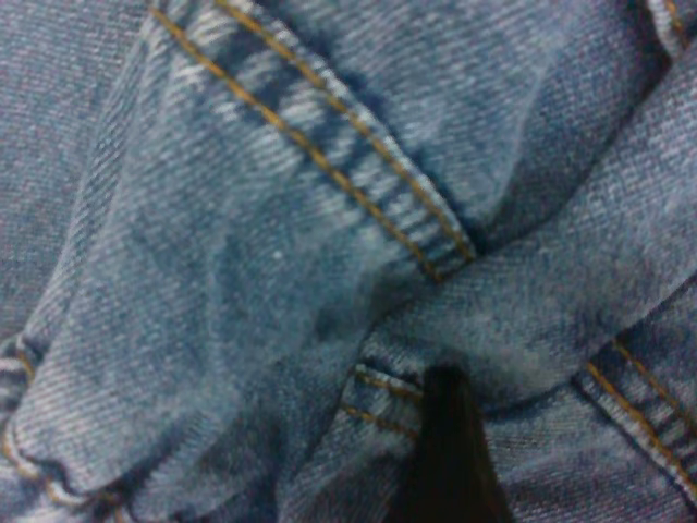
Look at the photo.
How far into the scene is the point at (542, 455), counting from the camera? 121 mm
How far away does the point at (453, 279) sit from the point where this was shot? 114 mm
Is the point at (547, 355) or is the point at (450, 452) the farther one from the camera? the point at (547, 355)
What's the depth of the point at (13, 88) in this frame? 116 mm
